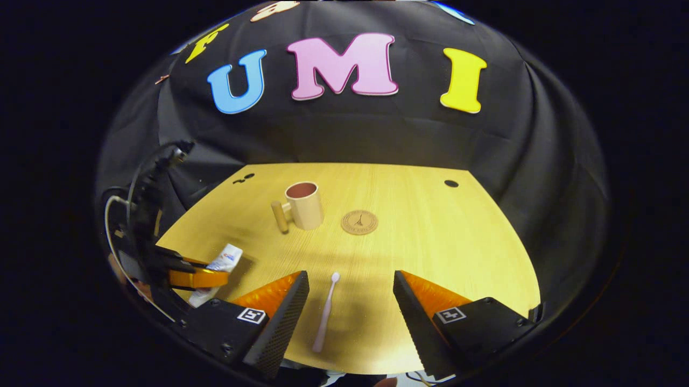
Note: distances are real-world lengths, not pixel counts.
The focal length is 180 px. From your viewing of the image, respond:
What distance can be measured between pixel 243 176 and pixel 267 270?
60.7 cm

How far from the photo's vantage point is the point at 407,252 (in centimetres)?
30.6

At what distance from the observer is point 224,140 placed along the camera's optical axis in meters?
0.629

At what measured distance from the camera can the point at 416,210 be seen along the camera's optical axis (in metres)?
0.416

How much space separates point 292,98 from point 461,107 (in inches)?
23.96

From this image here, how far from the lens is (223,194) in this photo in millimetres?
603

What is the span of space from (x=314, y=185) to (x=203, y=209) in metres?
0.537

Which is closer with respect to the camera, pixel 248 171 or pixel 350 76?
pixel 350 76

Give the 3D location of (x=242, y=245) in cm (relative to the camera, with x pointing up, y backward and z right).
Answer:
(-13.1, -35.5, -25.3)

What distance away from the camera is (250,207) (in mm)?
495

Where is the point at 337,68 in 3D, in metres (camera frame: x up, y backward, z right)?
(0.481, -0.409, -0.029)

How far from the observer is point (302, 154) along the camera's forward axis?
27.96 inches

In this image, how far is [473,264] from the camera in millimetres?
245

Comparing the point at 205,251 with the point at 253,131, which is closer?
the point at 205,251

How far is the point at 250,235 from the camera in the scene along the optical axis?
38.9 centimetres

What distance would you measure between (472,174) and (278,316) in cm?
83.6

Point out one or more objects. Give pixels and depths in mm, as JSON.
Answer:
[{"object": "toothbrush", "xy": [326, 312], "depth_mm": 213}]

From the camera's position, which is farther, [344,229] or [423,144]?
[423,144]
